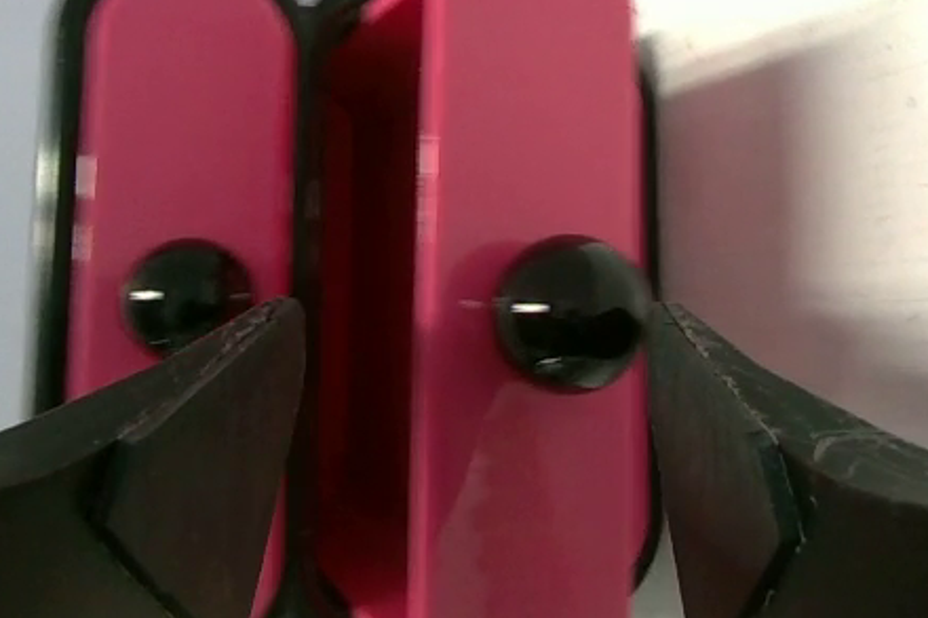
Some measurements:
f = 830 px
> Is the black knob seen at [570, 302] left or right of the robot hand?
Right.
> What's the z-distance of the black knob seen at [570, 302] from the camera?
~15.1 cm.
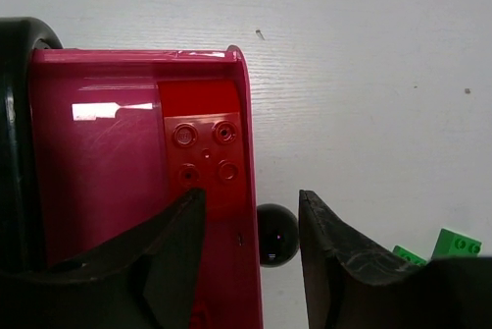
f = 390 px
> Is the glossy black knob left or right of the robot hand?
Right.
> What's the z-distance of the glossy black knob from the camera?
~17.3 cm.
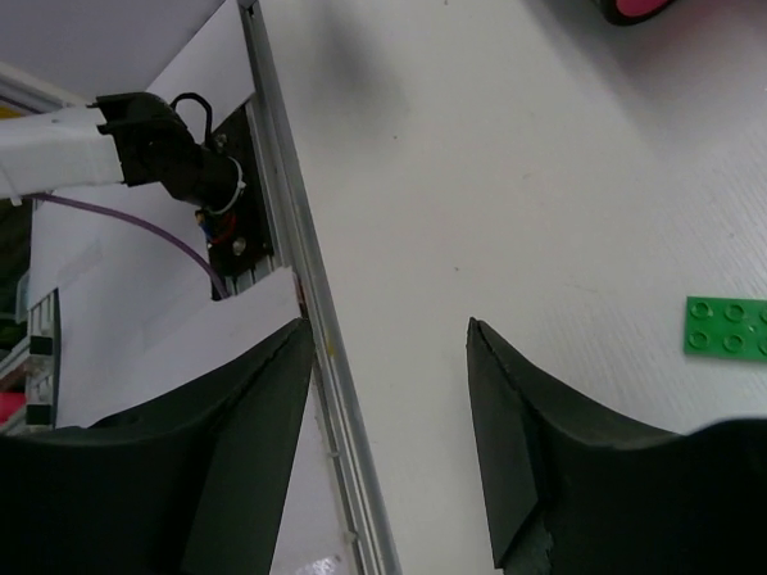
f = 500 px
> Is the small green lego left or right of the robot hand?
Right.
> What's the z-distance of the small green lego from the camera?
~26.0 cm.
